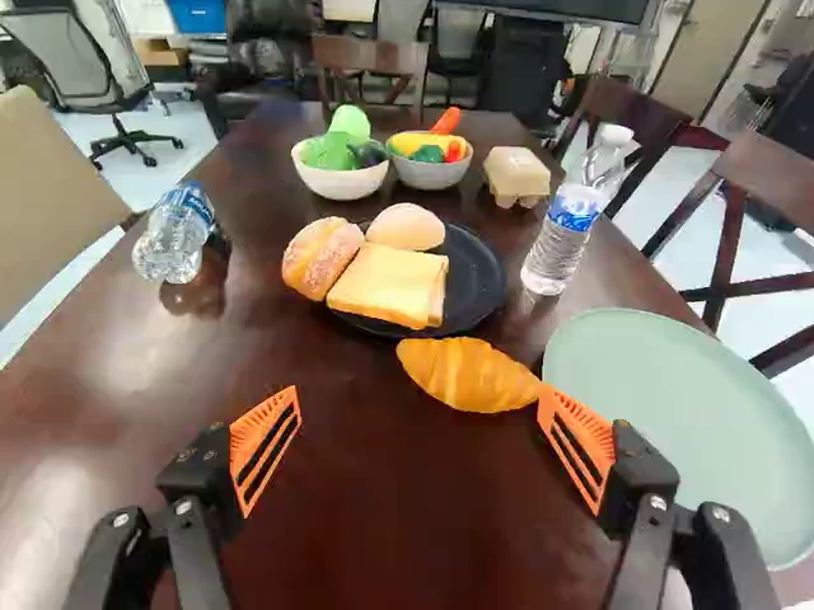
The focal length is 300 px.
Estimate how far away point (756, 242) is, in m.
2.076
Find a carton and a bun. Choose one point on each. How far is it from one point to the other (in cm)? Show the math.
Carton: pixel (518, 176), depth: about 51.7 cm
Bun: pixel (405, 228), depth: about 40.0 cm
Difference in the image plane: about 22.7 cm
Depth difference = 51.7 - 40.0 = 11.7 cm
Distance = sqrt(difference in the image plane^2 + depth difference^2) = sqrt(22.7^2 + 11.7^2) = 25.5 cm
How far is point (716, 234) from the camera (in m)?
2.066
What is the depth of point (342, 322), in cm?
34.6
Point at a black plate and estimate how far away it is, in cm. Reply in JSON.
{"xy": [483, 272], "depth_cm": 41.7}
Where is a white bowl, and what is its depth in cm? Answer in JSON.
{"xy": [337, 184], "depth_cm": 48.5}
